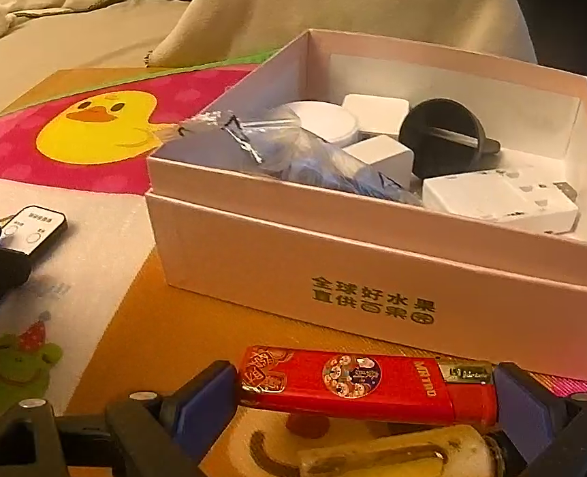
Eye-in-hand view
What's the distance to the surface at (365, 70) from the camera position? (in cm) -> ~33.5 cm
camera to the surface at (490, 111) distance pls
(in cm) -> ~31.8 cm
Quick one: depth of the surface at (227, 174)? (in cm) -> ~18.5 cm
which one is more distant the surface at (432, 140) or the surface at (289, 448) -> the surface at (432, 140)
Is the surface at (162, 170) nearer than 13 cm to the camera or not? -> no
